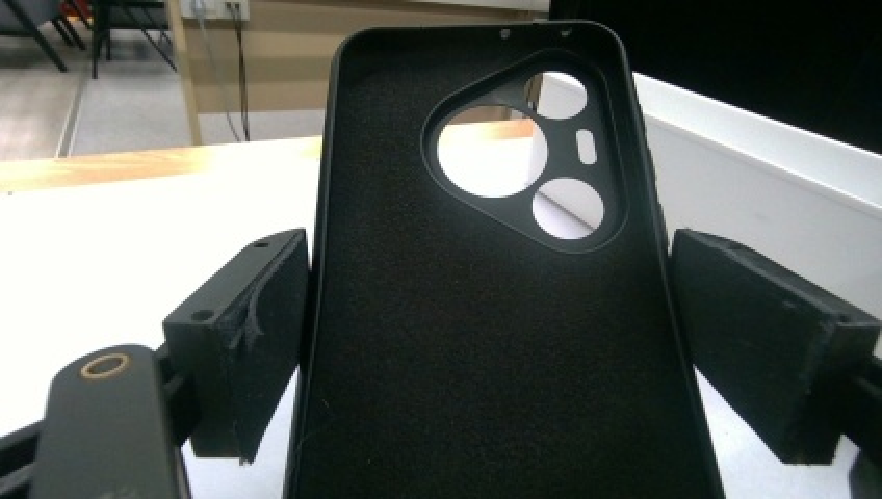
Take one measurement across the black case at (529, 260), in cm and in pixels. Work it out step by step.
Physical span: about 6.9 cm
Edge pixels: (314, 259), (663, 261)
Apparent span = sqrt((663 - 314)^2 + (261 - 259)^2) = 349 px
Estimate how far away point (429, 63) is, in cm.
10.9
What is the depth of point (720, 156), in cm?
24.2
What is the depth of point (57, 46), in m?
2.920
